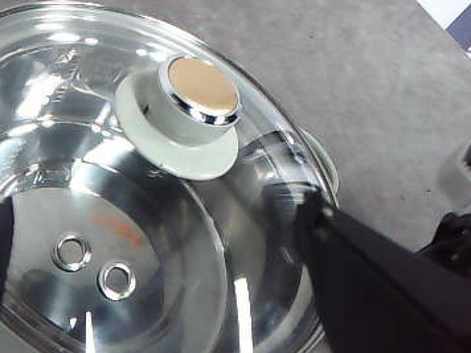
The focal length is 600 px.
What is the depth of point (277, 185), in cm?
38.2
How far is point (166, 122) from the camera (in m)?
0.287
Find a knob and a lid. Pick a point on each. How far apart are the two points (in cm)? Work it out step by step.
Knob: at (193, 106), depth ~ 27.9 cm
Lid: at (107, 185), depth ~ 41.1 cm
Difference in the image plane ~ 7.7 cm
Depth difference = 41.1 - 27.9 = 13.2 cm
Straight-line distance = sqrt(difference in the image plane**2 + depth difference**2) = sqrt(7.7**2 + 13.2**2) = 15.3 cm
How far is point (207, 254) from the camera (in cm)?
38.7
